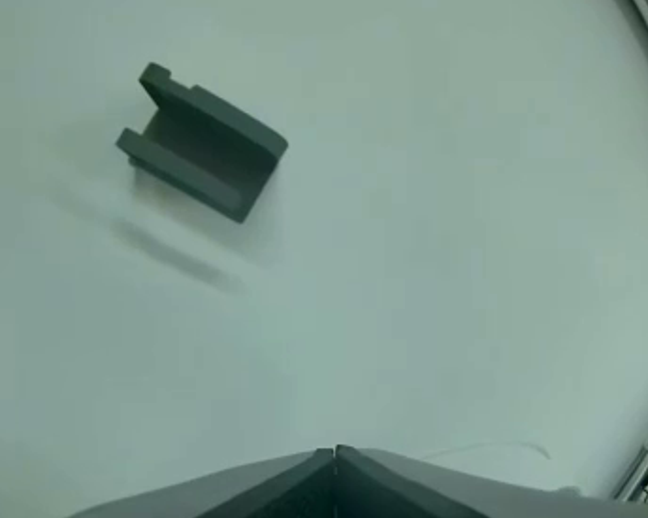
more remote of the dark bracket at (206, 144) and the surface at (274, 315) ... the surface at (274, 315)
farther from camera (the surface at (321, 155) vs the surface at (392, 341)) ... the surface at (392, 341)
the surface at (424, 257) depth (from camera) ... 441 millimetres
the surface at (355, 351) range from camera ... 425 millimetres
camera depth of the surface at (458, 63) ... 424 millimetres
the surface at (356, 97) depth estimate ... 385 millimetres
the dark bracket at (206, 144) / the surface at (424, 257) distance ... 344 millimetres
measured distance the surface at (356, 97) to the surface at (274, 315) ... 328 millimetres
